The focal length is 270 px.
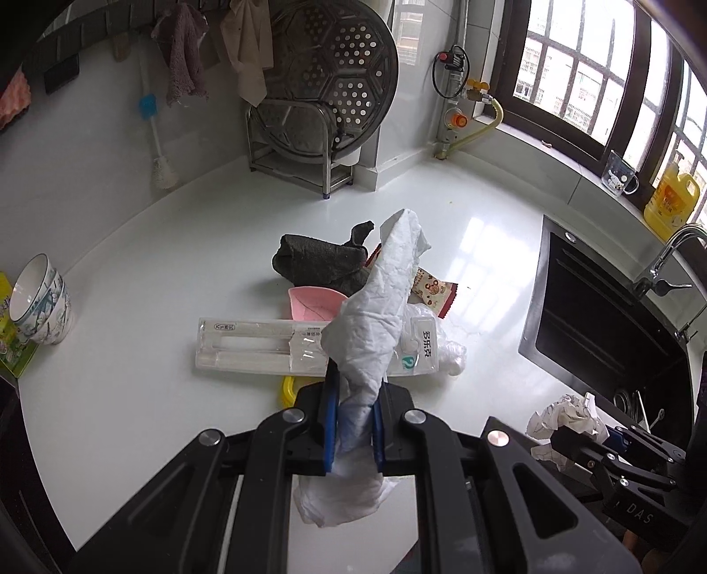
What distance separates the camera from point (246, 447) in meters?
0.068

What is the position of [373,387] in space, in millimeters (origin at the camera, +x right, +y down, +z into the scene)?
(7, 31, 88)

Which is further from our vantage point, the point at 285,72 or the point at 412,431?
the point at 285,72

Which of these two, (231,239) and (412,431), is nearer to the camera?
(412,431)

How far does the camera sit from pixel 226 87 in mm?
350

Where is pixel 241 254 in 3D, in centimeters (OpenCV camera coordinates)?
(-15.5, -5.7, 35.1)

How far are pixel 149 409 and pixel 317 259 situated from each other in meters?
0.249

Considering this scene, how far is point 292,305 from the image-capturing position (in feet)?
0.924

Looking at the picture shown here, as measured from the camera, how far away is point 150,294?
29.5 centimetres

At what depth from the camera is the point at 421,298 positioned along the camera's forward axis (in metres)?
0.300

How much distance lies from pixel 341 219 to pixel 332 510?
1.288 ft

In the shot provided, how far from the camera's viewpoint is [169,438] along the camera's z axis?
0.192 meters

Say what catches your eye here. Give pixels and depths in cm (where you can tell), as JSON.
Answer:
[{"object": "yellow bottle", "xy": [671, 199]}, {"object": "dark cloth", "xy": [318, 262], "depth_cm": 28.6}, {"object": "pink cup", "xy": [311, 302], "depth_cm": 29.9}, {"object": "metal stand", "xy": [318, 111], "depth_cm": 33.3}, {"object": "clear plastic package", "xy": [261, 348]}, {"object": "crumpled white paper sheet", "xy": [375, 318], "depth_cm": 10.0}]

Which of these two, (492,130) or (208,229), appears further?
(492,130)

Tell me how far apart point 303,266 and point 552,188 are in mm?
646

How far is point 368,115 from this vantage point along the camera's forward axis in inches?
12.82

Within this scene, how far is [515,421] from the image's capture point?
229 millimetres

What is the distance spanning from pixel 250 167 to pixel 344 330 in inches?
21.74
